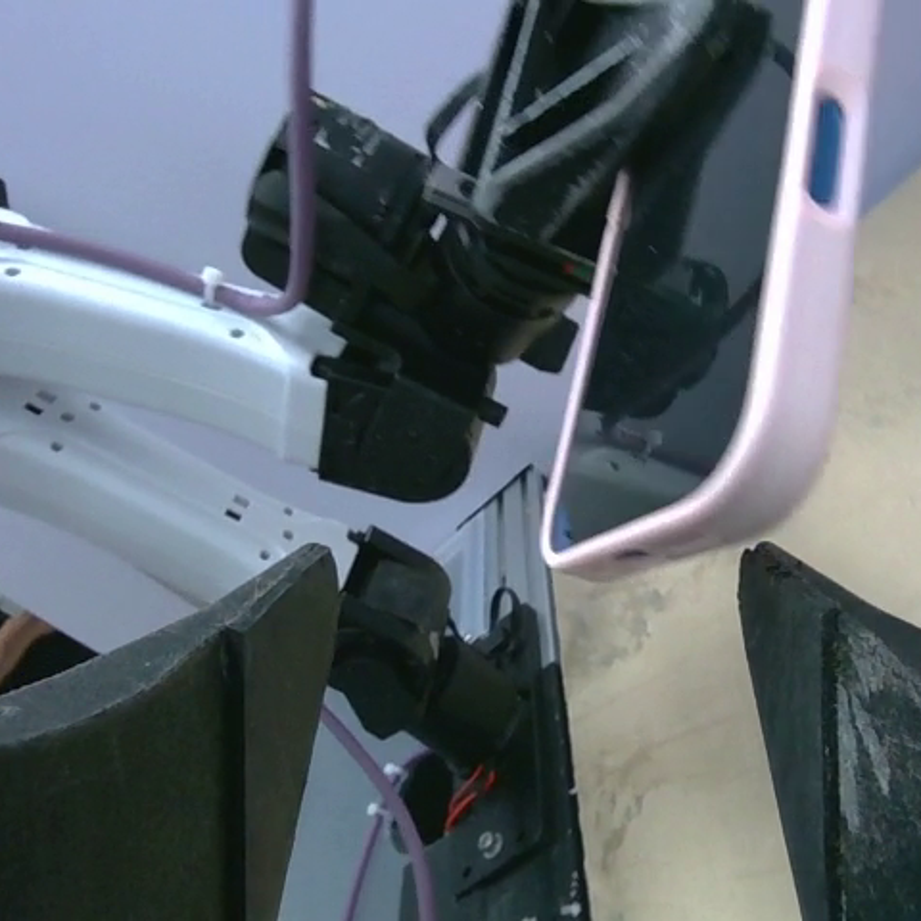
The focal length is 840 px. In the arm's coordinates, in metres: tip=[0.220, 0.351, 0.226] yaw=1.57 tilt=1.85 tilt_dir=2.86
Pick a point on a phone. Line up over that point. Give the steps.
Phone: at (708, 344)
Where the gripper would land: (547, 566)
Error right in the image ≈ 0.049 m
Error up in the image ≈ -0.008 m, ignoring height (the point only appears above the landing spot because of the viewpoint)
Image right, in the arm's axes = (cos(yaw), sin(yaw)) = (cos(1.57), sin(1.57)) = (0.001, 1.000)
Image up, in the arm's axes = (-sin(yaw), cos(yaw)) = (-1.000, 0.001)
Move = error right × image right + error up × image up = 0.049 × (0.001, 1.000) + (-0.008) × (-1.000, 0.001) = (0.008, 0.049) m
New position = tip + move = (0.220, 0.351) + (0.008, 0.049) = (0.228, 0.400) m
Length of the move = √(0.008² + 0.049²) = 0.050 m
Lined up before moving (within 0.02 m)? 0.050 ≥ 0.02, so no
